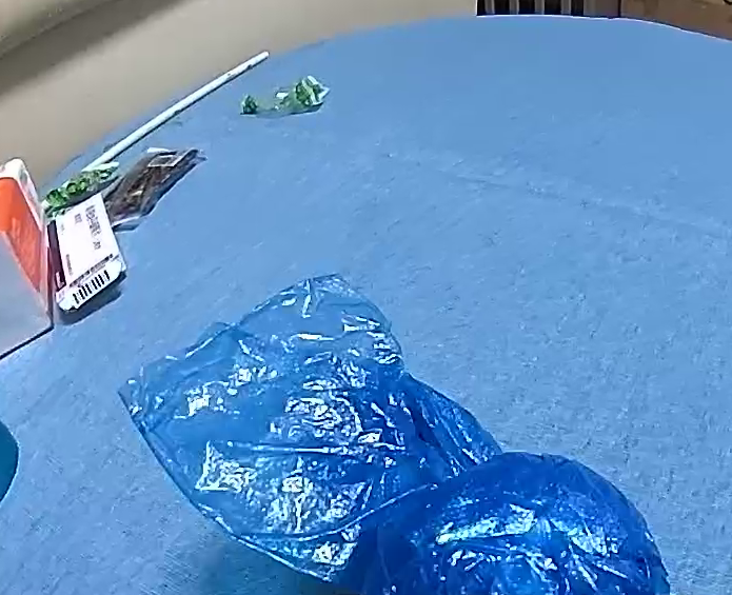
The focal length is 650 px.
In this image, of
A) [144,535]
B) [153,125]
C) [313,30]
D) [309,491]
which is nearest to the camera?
[309,491]

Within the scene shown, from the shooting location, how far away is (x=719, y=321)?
258 mm

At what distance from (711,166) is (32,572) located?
1.412 feet

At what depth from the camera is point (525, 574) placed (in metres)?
0.091

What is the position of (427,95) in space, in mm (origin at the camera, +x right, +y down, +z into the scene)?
(43, -166, 510)

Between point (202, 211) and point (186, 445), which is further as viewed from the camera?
point (202, 211)

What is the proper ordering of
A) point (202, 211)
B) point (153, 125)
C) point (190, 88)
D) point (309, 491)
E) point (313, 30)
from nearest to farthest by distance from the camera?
point (309, 491) < point (202, 211) < point (153, 125) < point (190, 88) < point (313, 30)

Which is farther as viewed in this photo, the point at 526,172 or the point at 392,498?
the point at 526,172

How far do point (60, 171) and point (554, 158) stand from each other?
17.44 inches

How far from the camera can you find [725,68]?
0.519 m

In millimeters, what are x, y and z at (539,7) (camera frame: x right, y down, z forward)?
(521, -1003, 1981)

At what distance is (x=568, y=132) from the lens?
1.394 ft

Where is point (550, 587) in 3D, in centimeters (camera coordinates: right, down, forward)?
(2.8, 4.4, 8.9)

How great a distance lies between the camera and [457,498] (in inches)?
4.11

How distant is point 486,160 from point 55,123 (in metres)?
0.417

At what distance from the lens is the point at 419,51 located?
2.016 ft

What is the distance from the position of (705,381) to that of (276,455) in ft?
0.626

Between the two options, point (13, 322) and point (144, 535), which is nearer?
point (144, 535)

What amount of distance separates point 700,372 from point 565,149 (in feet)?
0.693

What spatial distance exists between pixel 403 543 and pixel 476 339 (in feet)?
0.583

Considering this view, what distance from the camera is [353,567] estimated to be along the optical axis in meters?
0.110

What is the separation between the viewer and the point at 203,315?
1.062 ft

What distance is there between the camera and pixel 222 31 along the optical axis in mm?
663
